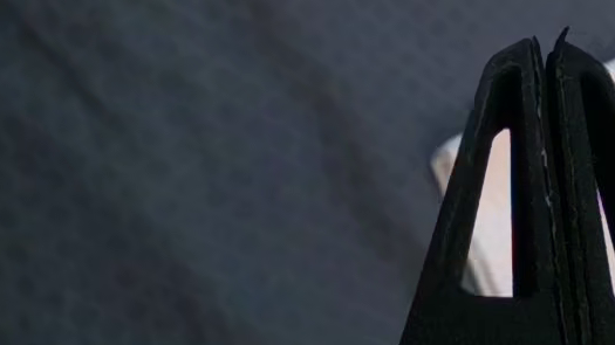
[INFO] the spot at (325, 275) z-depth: 22 cm
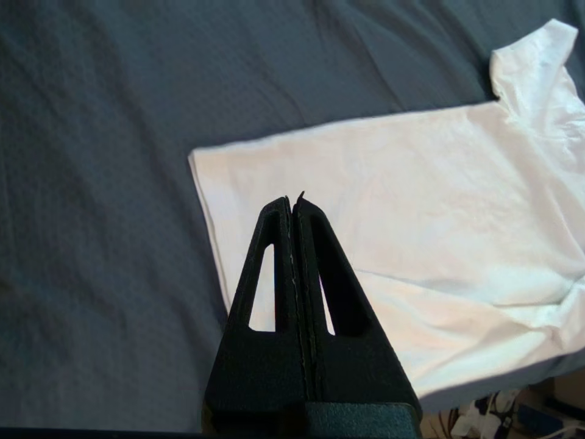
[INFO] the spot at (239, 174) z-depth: 31 cm
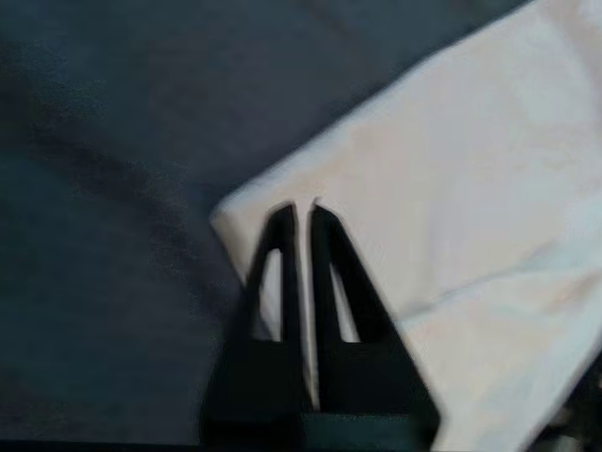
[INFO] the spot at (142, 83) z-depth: 13 cm
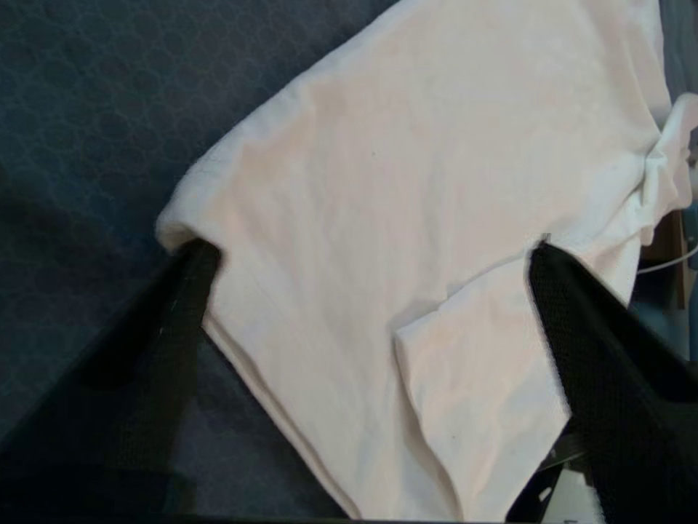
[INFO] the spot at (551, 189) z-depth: 32 cm
